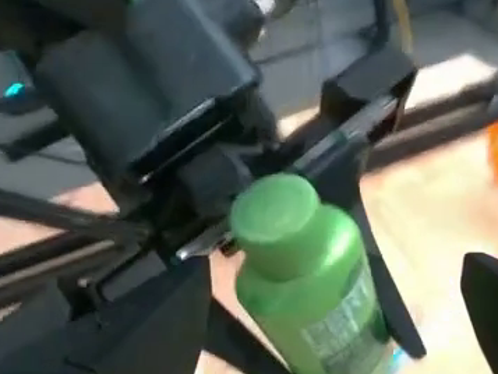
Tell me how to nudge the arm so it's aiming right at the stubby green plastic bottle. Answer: 0.9 centimetres to the left and 0.7 centimetres down
